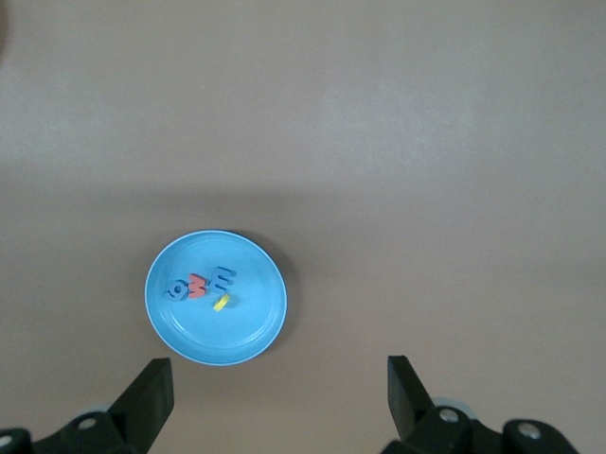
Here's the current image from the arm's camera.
distance from camera to point (139, 31) - 19 inches
real distance point (486, 305) to the blue plate at (190, 337) - 17 inches
depth reading for the blue plate at (190, 337) - 21 inches
